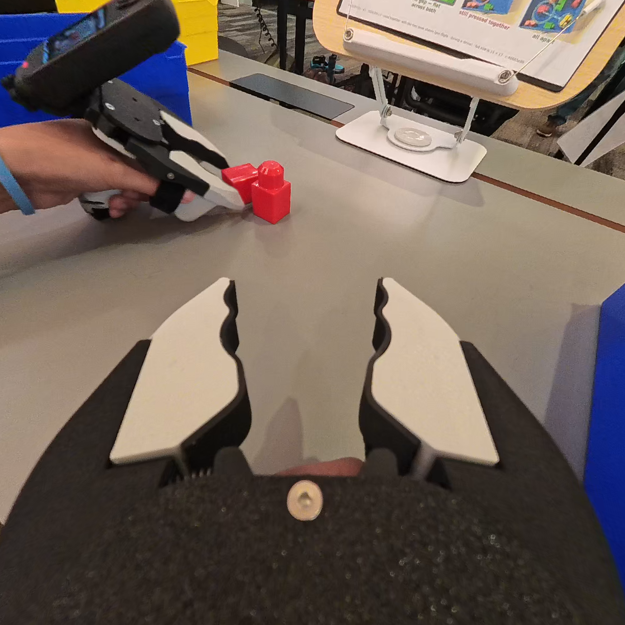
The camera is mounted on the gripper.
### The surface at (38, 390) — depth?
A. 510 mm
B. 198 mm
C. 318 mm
B. 198 mm

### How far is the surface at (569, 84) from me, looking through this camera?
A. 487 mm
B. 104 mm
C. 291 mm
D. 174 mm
C. 291 mm

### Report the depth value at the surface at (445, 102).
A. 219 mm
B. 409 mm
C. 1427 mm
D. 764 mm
C. 1427 mm

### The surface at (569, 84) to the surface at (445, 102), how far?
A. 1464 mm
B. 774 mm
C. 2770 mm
A. 1464 mm

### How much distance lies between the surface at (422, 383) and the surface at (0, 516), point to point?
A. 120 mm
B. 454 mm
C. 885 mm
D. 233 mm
D. 233 mm

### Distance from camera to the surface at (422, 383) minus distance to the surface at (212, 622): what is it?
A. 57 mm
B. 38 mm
B. 38 mm

